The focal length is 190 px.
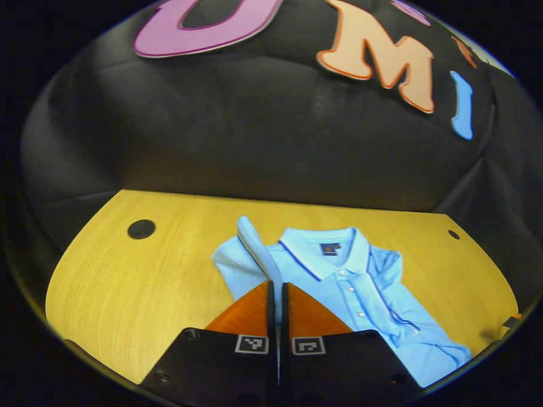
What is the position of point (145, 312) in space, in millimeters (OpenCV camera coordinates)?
(-143, 134, 141)

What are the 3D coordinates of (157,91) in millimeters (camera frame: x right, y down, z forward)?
(-204, -226, 232)

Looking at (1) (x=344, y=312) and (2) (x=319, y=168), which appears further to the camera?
(2) (x=319, y=168)

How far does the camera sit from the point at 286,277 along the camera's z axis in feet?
0.79

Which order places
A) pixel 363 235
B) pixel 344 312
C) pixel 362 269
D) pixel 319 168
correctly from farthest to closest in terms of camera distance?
1. pixel 319 168
2. pixel 363 235
3. pixel 362 269
4. pixel 344 312

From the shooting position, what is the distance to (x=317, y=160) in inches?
14.01

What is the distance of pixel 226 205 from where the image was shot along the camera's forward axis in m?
0.36

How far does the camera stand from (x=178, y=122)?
281mm

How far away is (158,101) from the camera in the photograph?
0.805ft

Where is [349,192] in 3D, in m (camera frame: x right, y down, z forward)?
(0.177, -0.029, 0.408)

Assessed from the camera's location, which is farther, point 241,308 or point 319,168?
point 319,168

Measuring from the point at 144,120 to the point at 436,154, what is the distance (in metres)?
0.69

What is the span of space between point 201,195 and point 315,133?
0.27 meters

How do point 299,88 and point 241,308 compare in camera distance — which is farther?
point 299,88

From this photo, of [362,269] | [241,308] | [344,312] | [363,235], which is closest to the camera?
[241,308]

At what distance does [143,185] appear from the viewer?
345 mm

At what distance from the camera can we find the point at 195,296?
179 mm

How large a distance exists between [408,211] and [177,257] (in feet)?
1.93

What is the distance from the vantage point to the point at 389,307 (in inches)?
7.14

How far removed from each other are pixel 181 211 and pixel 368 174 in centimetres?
39.5

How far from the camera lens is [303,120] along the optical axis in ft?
1.01

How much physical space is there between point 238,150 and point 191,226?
17.2 centimetres

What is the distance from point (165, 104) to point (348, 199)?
0.45 metres
